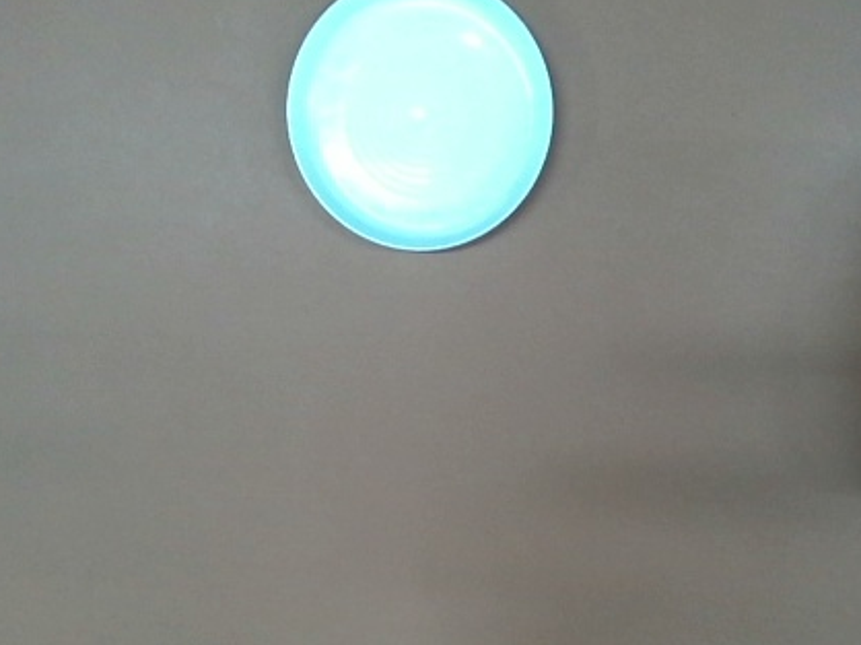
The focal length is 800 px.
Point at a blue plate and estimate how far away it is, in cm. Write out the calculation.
Location: (423, 87)
Endpoints: (287, 111), (553, 111)
Apparent size = 553 - 287 = 266 px
Actual size ~ 18.6 cm
Depth = focal length * actual size / apparent size = 800 * 18.6 / 266 = 55.9 cm
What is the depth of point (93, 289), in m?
0.604
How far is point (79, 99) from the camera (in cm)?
57.5
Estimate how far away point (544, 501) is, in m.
0.628
